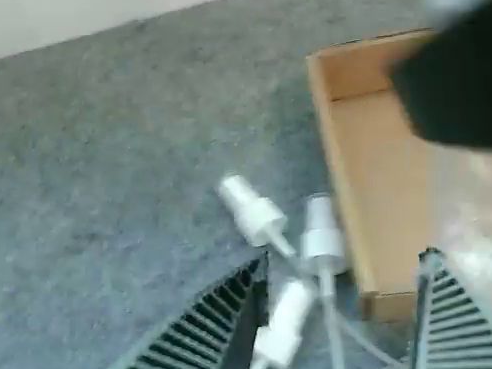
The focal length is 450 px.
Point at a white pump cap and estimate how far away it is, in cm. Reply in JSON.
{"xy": [258, 218], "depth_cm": 24.0}
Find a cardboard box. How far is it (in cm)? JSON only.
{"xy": [378, 163], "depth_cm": 26.6}
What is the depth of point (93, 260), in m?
0.260
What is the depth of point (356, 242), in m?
0.199
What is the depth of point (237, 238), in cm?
25.5
